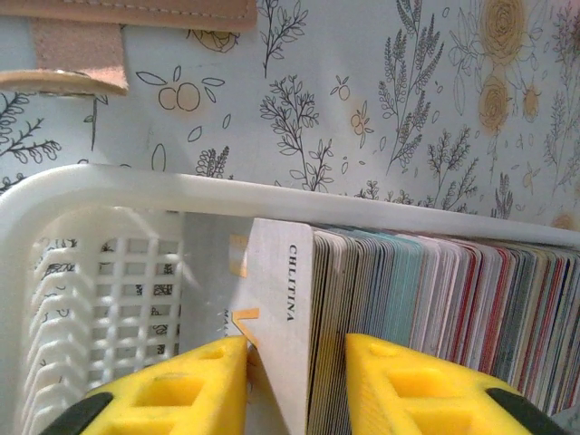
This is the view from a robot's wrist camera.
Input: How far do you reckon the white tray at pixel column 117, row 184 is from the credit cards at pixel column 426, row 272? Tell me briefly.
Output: Just about 8.5 centimeters.
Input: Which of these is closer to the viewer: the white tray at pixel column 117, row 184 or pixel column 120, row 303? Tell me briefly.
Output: Closer: the white tray at pixel column 117, row 184
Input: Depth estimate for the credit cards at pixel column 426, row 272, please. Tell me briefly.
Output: Roughly 10.4 centimeters from the viewpoint.
